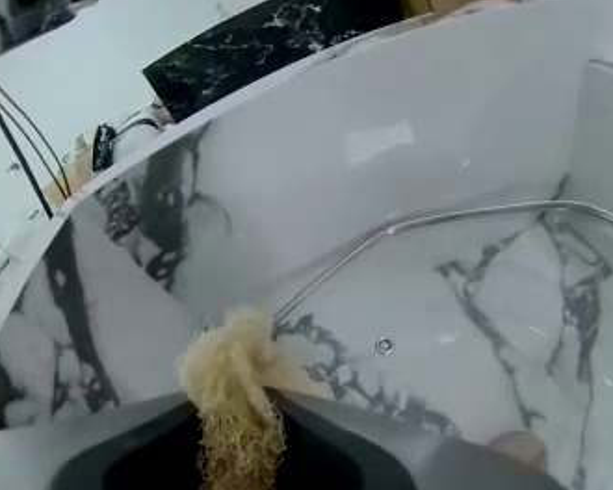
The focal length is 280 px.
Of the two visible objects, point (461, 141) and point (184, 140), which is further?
point (461, 141)

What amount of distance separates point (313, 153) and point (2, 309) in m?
0.15

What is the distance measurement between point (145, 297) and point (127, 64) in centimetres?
329.4

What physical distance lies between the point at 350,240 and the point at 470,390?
12.0 centimetres

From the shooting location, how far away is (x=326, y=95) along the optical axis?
0.12 metres

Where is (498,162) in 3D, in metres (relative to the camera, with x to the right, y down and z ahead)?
(0.122, -0.051, 0.164)

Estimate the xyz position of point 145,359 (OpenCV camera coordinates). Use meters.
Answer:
(-0.084, 0.062, 0.126)

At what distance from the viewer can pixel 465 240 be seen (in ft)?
0.69

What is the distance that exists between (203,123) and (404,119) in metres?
0.10

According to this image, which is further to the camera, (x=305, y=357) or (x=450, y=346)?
(x=305, y=357)

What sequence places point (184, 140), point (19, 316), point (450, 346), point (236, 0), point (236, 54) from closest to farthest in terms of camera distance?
point (19, 316), point (184, 140), point (450, 346), point (236, 54), point (236, 0)

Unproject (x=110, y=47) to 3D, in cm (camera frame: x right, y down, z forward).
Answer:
(-186.5, -207.1, 206.4)

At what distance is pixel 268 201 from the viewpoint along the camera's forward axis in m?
0.14

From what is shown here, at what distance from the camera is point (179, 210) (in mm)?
134

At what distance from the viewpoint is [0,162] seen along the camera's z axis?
6.550 ft

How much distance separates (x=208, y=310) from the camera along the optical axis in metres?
0.19

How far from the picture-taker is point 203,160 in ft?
0.40

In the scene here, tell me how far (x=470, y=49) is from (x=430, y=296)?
158mm

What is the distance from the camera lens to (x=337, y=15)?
0.45 m

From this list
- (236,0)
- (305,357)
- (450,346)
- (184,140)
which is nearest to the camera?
(184,140)

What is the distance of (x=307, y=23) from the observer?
446 mm

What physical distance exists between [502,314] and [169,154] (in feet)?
0.74

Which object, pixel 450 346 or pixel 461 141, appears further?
pixel 450 346
